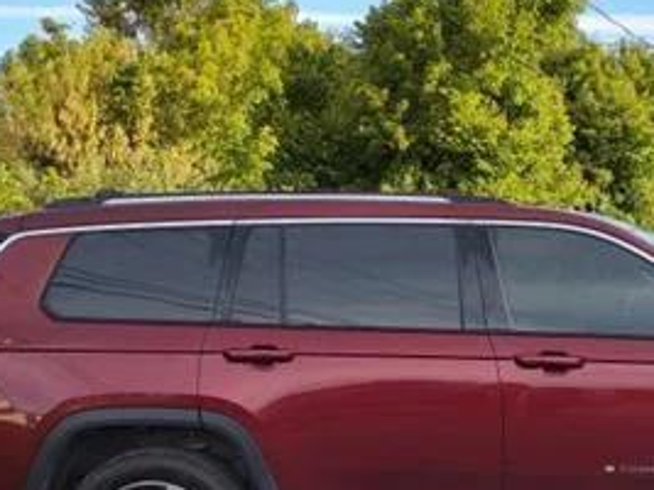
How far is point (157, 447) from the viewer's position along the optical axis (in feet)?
17.2

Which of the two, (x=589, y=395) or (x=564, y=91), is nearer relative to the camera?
(x=589, y=395)

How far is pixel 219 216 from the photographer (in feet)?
17.7

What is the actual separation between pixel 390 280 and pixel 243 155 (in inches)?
808

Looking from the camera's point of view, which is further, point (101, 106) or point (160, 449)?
point (101, 106)

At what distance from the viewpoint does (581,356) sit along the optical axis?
485cm

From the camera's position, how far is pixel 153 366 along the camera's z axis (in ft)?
17.0

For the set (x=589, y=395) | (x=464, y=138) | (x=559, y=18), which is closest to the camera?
(x=589, y=395)

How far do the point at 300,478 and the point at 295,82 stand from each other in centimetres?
2098

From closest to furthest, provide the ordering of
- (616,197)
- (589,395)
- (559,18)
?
(589,395)
(559,18)
(616,197)

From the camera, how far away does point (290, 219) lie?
210 inches

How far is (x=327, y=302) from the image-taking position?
5.17m

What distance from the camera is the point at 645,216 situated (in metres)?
32.6

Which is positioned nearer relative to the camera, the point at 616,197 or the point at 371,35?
the point at 371,35

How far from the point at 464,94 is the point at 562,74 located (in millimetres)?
8482

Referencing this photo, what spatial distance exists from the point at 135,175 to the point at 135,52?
16.1 m

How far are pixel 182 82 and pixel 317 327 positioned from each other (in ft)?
78.9

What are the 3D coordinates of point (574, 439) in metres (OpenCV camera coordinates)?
(0.94, 0.74, 4.83)

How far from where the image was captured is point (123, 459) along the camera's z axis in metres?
5.21

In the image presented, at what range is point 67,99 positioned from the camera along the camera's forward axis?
23955 mm

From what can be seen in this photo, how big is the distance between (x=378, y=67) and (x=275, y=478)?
56.4ft

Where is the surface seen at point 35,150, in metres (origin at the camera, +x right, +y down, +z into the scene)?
(-5.03, -1.62, 23.56)

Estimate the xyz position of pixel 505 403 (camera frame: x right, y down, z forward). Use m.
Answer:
(0.68, 0.60, 4.88)
